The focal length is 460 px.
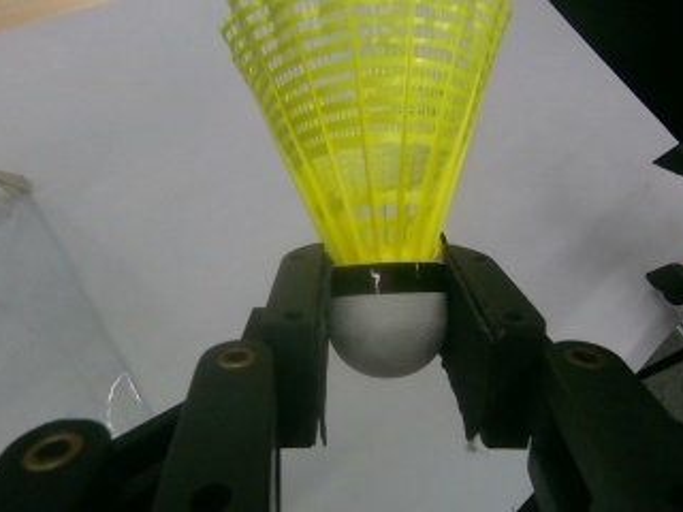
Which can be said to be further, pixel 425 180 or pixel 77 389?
pixel 77 389

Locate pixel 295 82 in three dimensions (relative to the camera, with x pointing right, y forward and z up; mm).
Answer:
(-9, 87, 33)

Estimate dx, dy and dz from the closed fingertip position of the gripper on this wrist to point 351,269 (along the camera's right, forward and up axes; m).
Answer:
(-0.007, -0.021, 0.005)

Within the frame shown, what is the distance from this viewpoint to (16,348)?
0.899ft

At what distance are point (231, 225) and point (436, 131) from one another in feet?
0.89

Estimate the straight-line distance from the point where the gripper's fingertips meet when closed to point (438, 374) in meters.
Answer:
0.25

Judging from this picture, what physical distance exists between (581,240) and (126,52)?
1.370 ft

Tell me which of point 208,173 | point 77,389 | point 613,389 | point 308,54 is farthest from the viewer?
point 208,173

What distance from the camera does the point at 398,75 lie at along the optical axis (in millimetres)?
83

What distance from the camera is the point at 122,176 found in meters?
0.33

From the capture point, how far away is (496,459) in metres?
0.33

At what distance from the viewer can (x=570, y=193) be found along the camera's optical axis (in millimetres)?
433

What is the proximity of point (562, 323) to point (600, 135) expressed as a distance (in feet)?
0.70

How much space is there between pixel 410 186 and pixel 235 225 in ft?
0.87

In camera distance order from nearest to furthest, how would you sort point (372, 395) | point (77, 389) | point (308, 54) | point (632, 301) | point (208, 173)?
1. point (308, 54)
2. point (77, 389)
3. point (372, 395)
4. point (208, 173)
5. point (632, 301)

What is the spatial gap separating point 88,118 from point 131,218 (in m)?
0.09

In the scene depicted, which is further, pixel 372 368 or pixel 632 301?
pixel 632 301

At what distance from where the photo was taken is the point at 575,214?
0.42 metres

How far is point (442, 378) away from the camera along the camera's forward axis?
13.38 inches

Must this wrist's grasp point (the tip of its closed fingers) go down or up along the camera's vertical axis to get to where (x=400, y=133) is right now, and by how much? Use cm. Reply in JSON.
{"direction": "up", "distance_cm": 3.0}

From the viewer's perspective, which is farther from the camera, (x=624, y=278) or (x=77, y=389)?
(x=624, y=278)

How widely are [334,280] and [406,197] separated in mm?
22

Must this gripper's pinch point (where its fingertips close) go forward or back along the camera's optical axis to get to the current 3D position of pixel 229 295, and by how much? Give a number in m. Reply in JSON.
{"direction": "forward", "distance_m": 0.208}

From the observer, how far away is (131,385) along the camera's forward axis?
0.29m

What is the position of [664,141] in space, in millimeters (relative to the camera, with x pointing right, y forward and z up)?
(342, 488, 121)

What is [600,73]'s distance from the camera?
1.642ft

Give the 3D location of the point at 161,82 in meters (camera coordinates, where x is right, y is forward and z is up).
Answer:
(-0.142, 0.364, 0.137)
